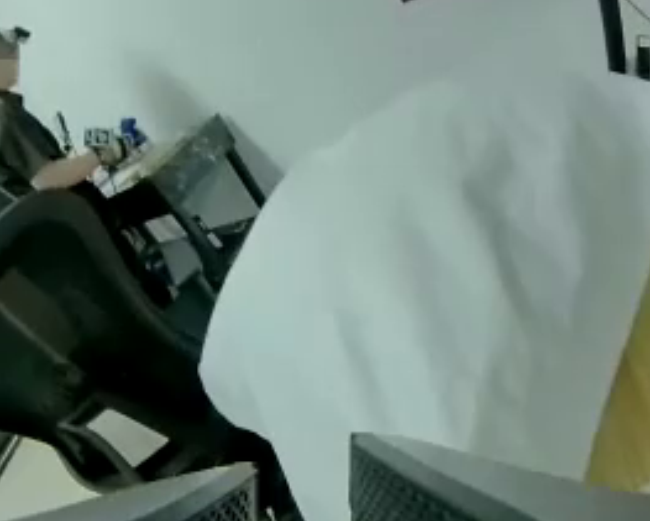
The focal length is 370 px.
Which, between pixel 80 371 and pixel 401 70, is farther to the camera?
pixel 401 70

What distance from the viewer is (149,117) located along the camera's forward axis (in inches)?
61.21

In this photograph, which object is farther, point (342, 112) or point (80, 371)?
point (342, 112)

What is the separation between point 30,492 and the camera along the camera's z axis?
1.475 m

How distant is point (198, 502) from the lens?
78 mm

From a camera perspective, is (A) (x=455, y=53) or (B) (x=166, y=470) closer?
(B) (x=166, y=470)

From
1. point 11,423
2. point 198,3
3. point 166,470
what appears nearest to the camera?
point 11,423

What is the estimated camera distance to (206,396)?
0.759 m

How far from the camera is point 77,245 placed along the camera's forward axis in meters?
0.477

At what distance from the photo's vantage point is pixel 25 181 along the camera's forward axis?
98.1 centimetres

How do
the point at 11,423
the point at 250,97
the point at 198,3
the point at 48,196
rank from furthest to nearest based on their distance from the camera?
the point at 250,97 > the point at 198,3 > the point at 11,423 > the point at 48,196

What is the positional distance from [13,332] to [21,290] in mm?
96

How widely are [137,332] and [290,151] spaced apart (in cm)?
108.6

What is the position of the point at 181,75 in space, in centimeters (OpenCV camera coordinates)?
(-58.1, -76.8, 137.5)

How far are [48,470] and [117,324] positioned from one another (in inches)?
71.28

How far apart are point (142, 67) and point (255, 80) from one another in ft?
1.747

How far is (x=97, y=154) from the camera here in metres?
1.131

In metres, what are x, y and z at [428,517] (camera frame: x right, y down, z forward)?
(0.025, 0.061, 0.077)

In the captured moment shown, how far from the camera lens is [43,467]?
1.590 metres

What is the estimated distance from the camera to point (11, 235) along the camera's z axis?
39.8cm

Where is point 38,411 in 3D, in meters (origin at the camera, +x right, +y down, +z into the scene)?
(-0.577, 0.308, 0.602)

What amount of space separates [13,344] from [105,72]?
1449 millimetres

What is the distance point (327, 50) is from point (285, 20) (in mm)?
178
